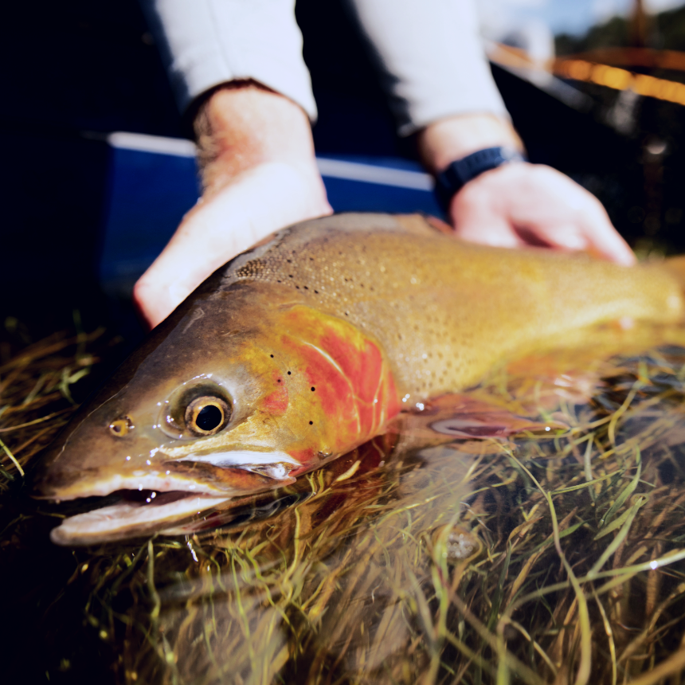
Input: between the wristwatch and pixel (242, 74) which is further from camera
Output: The wristwatch.
Input: Straight-line distance, the wristwatch seen at (471, 170) to pixel (513, 545), in centimetres?
Output: 29.9 centimetres.
Input: pixel (513, 545) or pixel (52, 162) nearer to camera
Output: Pixel (513, 545).
Input: What's the camera's distance to pixel (2, 8), in centimetres?
Output: 38.7 centimetres.
Input: What distance is there between pixel (52, 162) and pixel (2, 8), in centimetres?
Output: 9.5 centimetres.
